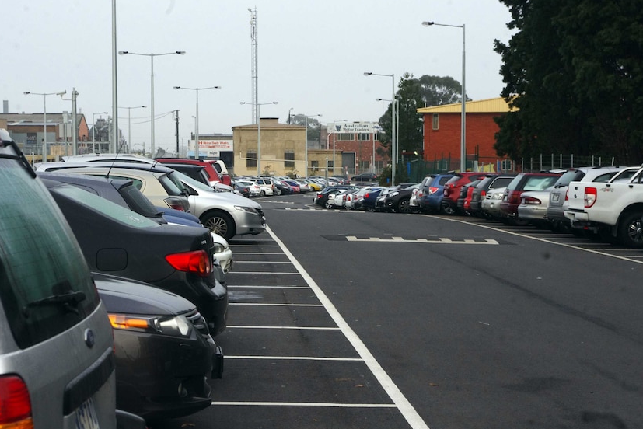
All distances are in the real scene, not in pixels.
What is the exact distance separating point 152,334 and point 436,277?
9998 millimetres

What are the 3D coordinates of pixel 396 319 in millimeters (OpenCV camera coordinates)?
(862, 1207, 10869)

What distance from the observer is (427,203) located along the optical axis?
35.0 metres

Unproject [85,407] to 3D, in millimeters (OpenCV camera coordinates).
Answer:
(-785, 644, 3141)

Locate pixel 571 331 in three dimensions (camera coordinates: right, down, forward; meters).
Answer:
(2.71, 1.27, 10.18)

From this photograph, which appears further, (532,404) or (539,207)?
(539,207)

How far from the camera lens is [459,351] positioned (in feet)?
29.6

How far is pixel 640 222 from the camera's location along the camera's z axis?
20.2 m

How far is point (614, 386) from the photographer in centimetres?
765

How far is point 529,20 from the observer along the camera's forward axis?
4232 centimetres

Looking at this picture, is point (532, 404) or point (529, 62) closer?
point (532, 404)

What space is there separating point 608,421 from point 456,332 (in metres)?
3.50

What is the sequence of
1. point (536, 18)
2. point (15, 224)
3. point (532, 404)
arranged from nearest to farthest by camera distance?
point (15, 224), point (532, 404), point (536, 18)

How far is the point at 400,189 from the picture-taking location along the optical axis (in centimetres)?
4199

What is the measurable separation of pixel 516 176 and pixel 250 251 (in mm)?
10529

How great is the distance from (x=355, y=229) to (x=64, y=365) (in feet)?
74.0

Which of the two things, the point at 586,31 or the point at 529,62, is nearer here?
the point at 586,31

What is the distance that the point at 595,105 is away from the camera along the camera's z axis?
3559cm

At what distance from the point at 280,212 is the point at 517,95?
64.1 ft

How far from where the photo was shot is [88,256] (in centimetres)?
745

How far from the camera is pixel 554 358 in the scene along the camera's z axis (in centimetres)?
872

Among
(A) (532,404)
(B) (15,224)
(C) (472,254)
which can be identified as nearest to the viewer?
(B) (15,224)

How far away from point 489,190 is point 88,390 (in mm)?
26651
